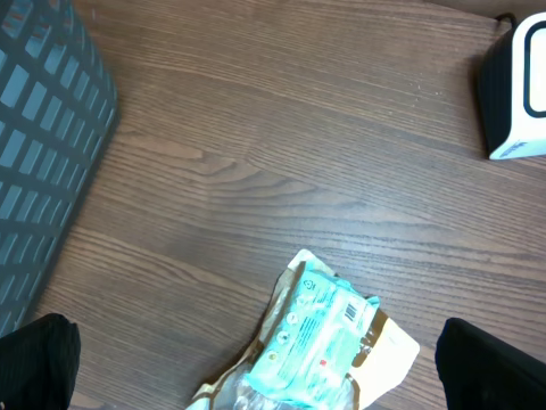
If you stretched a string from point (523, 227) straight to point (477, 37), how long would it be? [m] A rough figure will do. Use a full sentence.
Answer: In the real scene, point (523, 227) and point (477, 37) are separated by 0.22 m, point to point.
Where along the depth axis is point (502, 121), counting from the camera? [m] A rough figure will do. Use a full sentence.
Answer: Point (502, 121) lies at roughly 0.38 m from the camera.
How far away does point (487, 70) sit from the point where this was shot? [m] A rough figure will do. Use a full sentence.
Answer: From the lens, point (487, 70) is about 0.40 m away.
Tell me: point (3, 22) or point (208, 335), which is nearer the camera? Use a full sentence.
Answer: In this photo, of point (3, 22) and point (208, 335), the one closer to the camera is point (3, 22).
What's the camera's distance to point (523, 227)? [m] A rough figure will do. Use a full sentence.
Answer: From where the picture was taken, point (523, 227) is about 0.41 m away.
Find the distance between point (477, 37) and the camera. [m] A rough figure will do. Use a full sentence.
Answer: Looking through the camera, point (477, 37) is about 0.44 m away.
